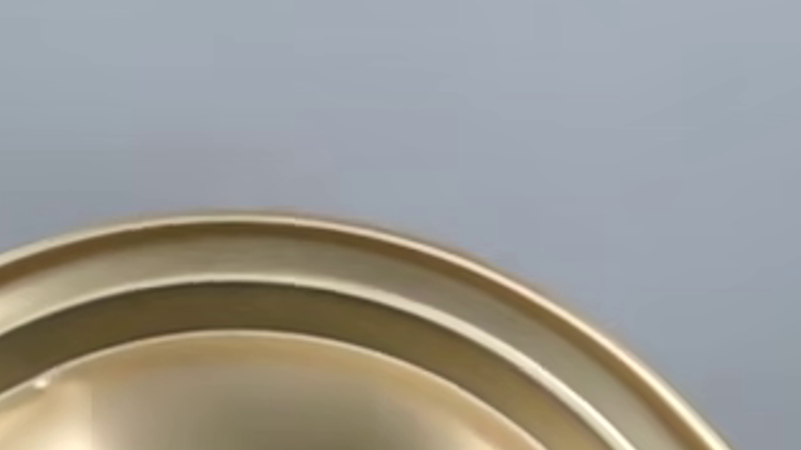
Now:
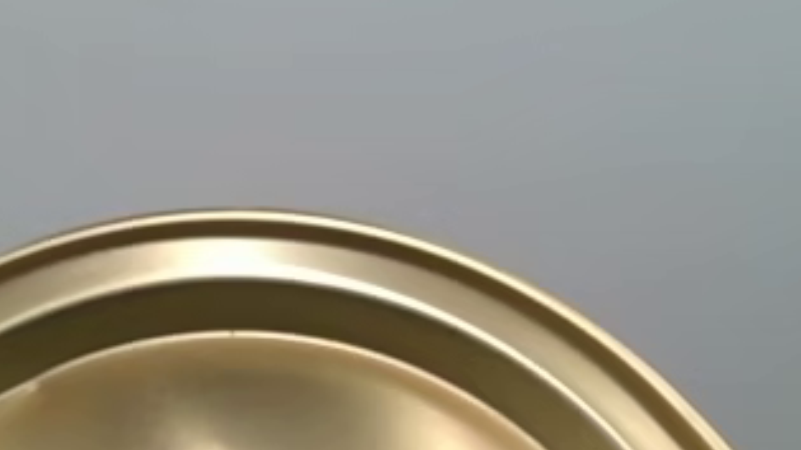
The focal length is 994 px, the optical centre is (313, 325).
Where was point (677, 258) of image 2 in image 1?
out of view
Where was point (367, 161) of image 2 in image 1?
out of view
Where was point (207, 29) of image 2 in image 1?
out of view
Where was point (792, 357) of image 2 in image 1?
out of view
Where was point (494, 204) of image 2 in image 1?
out of view
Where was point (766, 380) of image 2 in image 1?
out of view
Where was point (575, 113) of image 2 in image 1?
out of view
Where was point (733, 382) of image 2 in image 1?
out of view
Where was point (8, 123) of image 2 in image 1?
out of view
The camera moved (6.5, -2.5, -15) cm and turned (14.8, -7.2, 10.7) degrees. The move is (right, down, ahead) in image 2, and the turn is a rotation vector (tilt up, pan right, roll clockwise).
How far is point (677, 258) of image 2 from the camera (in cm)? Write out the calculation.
In image 1: out of view, so can't triangulate
Estimated depth ≈ 47.7 cm
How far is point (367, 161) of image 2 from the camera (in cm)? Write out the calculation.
In image 1: out of view, so can't triangulate
Estimated depth ≈ 46.2 cm
